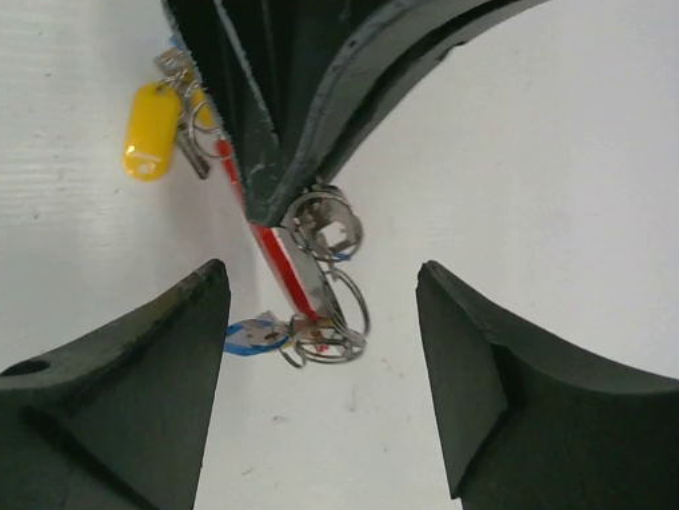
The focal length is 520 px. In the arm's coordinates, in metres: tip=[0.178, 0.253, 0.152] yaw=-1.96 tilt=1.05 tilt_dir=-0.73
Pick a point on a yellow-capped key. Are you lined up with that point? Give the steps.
Yellow-capped key: pixel (154, 122)
Where the gripper would land if lowered straight down: (309, 269)
Offset right in the image ~ -0.025 m
Offset up in the image ~ 0.066 m
Image right, in the arm's axes = (cos(yaw), sin(yaw)) = (cos(-1.96), sin(-1.96)) = (-0.379, -0.925)
Image up, in the arm's axes = (-sin(yaw), cos(yaw)) = (0.925, -0.379)
Move = offset right * image right + offset up * image up = -0.025 * (-0.379, -0.925) + 0.066 * (0.925, -0.379) = (0.071, -0.002) m
New position = tip + move = (0.178, 0.253) + (0.071, -0.002) = (0.249, 0.251) m
Distance to move = sqrt(0.071**2 + (-0.002)**2) = 0.071 m
Lined up (within 0.02 m)? 0.071 >= 0.02, so no
